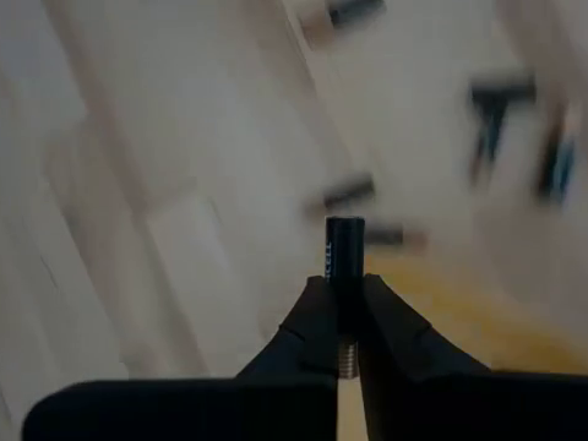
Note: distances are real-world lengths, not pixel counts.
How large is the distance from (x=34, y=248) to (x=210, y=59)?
0.173 m

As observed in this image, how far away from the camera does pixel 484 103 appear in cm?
22.3

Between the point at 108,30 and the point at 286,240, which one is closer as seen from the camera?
the point at 286,240

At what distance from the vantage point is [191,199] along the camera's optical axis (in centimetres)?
25.1

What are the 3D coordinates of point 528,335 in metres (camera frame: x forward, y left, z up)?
(0.217, -0.130, -0.064)

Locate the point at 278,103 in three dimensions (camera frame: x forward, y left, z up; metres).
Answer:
(0.243, 0.009, 0.071)

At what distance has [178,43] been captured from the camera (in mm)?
255

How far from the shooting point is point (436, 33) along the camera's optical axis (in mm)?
229

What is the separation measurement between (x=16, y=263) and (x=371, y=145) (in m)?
0.250

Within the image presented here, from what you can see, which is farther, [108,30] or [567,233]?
[108,30]

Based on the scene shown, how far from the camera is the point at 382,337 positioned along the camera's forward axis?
2.72 inches

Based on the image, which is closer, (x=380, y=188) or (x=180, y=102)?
(x=380, y=188)

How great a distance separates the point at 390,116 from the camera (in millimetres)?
232

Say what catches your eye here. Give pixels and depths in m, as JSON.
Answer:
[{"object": "battery", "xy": [343, 250], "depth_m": 0.100}]

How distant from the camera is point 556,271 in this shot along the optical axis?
216 millimetres

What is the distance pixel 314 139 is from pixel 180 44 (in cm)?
10.7

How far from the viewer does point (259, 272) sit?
24.3 cm

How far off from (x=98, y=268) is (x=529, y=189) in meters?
0.268
